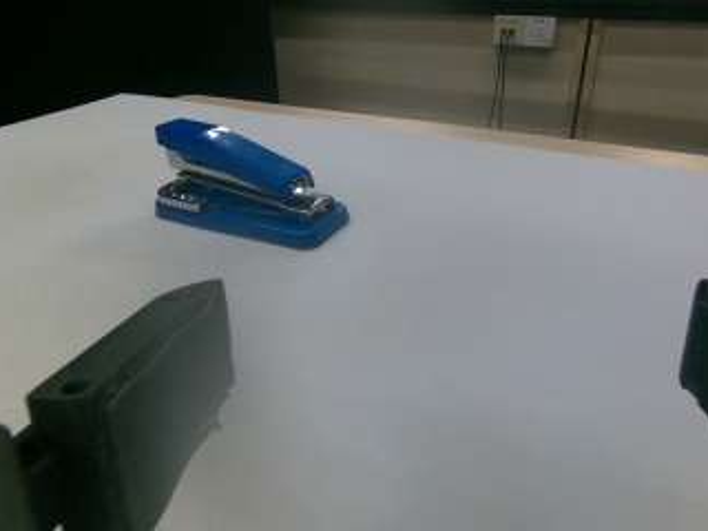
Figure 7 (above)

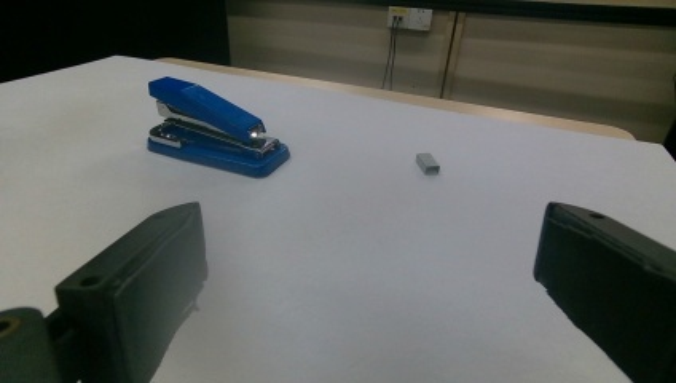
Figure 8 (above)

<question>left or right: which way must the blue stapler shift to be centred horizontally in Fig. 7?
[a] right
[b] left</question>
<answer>a</answer>
